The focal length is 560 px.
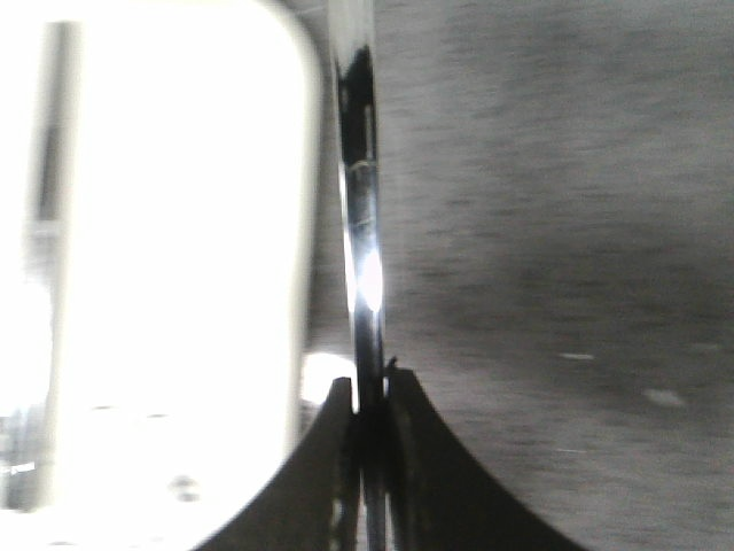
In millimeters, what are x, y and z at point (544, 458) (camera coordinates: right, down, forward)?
(64, 69, 200)

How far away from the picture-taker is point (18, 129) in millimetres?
217

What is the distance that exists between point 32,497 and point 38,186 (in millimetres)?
121

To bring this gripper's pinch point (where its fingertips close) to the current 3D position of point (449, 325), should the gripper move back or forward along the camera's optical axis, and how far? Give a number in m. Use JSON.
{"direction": "forward", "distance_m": 0.086}

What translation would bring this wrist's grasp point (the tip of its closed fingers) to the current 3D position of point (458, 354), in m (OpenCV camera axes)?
(0.031, 0.001, 0.086)

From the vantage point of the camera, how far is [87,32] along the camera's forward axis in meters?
0.212

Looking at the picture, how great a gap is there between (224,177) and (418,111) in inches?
2.93

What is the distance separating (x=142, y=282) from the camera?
0.700 feet

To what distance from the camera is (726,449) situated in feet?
0.632

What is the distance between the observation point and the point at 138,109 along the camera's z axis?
21.1cm

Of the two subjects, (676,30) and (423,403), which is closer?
(423,403)

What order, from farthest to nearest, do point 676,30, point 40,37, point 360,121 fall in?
point 40,37 > point 676,30 > point 360,121

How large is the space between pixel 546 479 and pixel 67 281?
0.191 meters

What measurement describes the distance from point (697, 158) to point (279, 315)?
0.505 ft

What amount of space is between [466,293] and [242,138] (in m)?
0.099

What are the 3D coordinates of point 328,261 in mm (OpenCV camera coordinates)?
(-13, 0, 206)

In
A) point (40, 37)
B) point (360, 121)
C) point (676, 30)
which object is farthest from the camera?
point (40, 37)

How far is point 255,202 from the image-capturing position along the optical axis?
0.679 ft

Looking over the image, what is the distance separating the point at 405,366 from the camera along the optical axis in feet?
0.672

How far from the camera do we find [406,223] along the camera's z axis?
20.3 cm

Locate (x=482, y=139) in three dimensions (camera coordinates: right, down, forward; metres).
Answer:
(0.042, -0.043, 0.199)

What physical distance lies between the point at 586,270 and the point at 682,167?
0.046 meters

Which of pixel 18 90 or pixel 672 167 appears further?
pixel 18 90

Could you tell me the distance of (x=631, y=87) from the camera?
0.193 m

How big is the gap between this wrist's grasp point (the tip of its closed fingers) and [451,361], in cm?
9.1

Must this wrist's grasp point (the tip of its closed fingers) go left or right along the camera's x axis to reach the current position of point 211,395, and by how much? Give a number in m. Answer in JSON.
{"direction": "left", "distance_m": 0.060}

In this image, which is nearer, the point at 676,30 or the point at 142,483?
the point at 676,30
